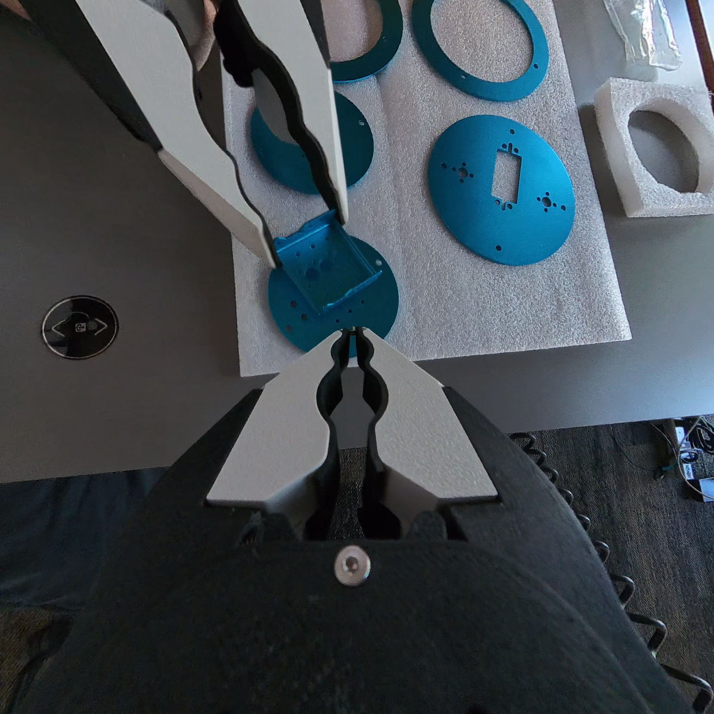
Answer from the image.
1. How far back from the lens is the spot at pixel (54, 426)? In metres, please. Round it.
0.15 m
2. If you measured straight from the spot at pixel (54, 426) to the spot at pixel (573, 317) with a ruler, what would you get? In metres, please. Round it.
0.32 m
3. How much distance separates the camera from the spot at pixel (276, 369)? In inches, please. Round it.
7 in
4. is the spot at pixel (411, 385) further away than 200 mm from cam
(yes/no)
no
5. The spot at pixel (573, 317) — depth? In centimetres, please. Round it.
22 cm
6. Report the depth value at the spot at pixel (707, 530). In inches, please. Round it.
41 in
